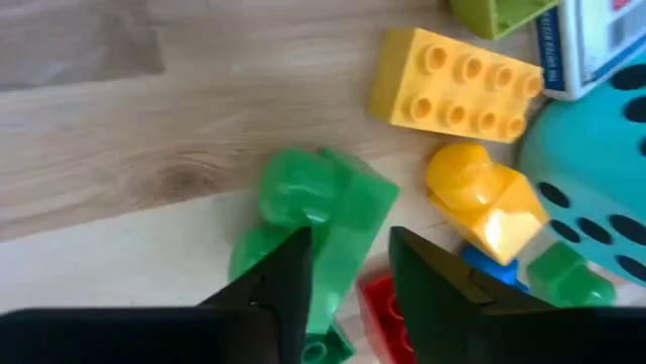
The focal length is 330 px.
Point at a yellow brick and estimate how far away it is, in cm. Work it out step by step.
Pixel: (451, 89)
Endpoints: (442, 133), (469, 45)
Span in the image = √((469 − 442)² + (133 − 45)²) = 92 px
Real span ≈ 3.1 cm
Distance from the camera = focal length × real span ÷ span in the image = 330 × 3.1 ÷ 92 = 11.1 cm
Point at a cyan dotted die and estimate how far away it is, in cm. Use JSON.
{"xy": [583, 148], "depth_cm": 13.7}
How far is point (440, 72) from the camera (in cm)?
10.8
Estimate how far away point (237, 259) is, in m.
0.12
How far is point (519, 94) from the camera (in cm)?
12.7
